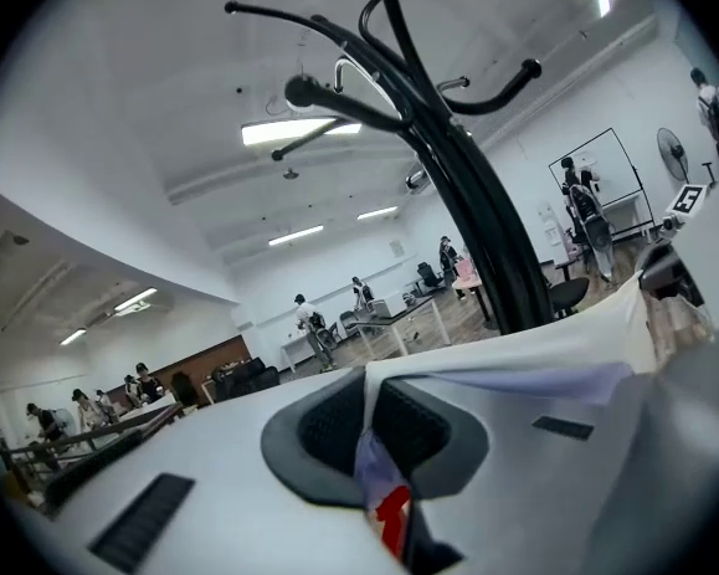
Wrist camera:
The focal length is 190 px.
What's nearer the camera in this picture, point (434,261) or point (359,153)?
That's point (359,153).
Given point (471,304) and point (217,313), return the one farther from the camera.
Probably point (217,313).
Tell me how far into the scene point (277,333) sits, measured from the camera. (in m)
4.47 m or so.
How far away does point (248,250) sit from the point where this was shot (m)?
Point (248,250) sits about 4.05 m away.
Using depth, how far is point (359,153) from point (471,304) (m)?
Roughly 3.54 m in a straight line.
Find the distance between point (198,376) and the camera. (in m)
Roughly 3.53 m.
